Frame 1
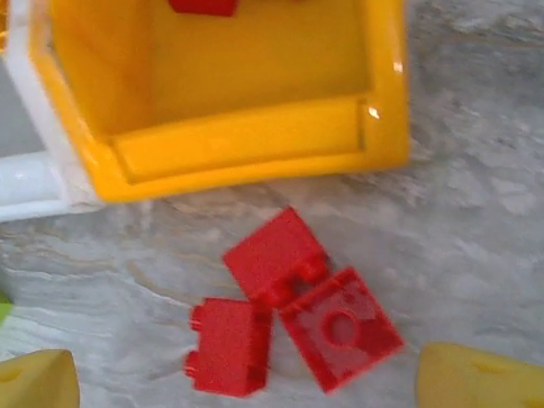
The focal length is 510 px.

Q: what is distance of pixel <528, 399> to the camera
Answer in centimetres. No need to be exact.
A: 7
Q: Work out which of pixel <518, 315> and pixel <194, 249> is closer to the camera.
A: pixel <518, 315>
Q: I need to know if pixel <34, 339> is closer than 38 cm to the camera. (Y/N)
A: Y.
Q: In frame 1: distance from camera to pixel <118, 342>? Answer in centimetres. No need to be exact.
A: 22
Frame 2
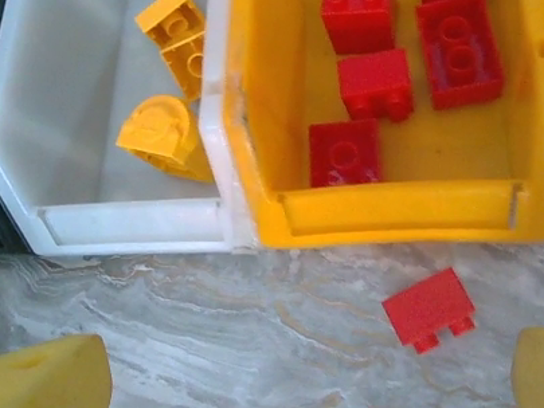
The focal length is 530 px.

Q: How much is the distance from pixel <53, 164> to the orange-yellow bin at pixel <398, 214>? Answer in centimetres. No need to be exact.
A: 17
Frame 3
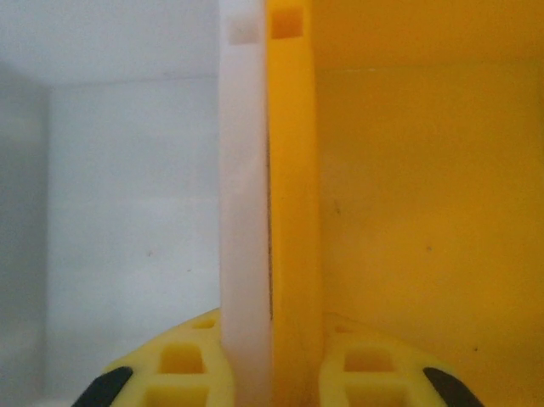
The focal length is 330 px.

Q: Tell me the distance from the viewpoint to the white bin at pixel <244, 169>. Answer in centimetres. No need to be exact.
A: 7
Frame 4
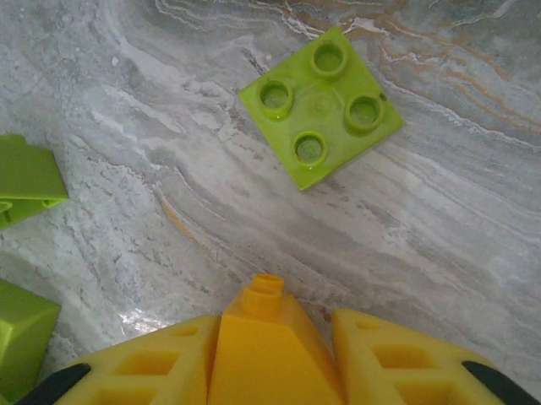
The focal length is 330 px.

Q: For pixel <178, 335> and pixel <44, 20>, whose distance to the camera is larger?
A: pixel <44, 20>
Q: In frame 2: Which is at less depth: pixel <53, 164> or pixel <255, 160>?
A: pixel <255, 160>
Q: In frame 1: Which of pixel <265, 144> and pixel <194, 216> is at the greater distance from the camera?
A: pixel <194, 216>
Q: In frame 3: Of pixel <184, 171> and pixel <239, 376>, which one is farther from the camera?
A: pixel <184, 171>
